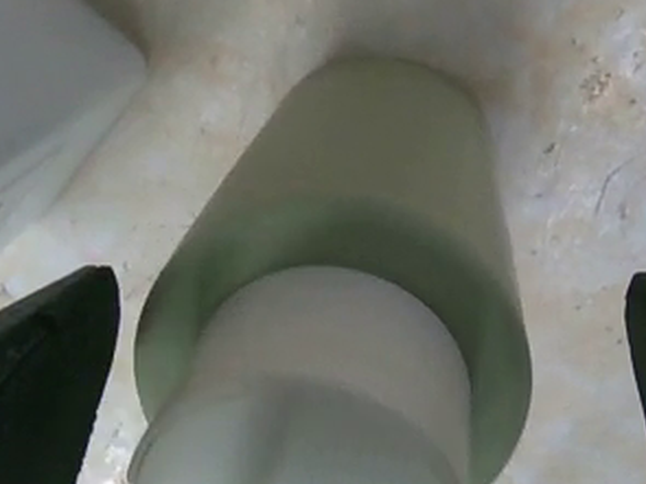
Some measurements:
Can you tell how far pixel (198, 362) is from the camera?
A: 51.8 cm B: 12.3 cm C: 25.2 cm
B
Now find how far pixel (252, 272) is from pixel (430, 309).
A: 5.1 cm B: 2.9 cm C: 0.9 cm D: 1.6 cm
B
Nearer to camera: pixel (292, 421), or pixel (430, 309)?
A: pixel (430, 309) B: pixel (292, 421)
B
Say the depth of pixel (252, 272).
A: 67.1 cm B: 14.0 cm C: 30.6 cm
B
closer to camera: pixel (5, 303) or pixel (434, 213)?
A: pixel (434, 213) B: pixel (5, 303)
A
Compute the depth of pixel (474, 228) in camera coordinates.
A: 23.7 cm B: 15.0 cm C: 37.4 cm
B
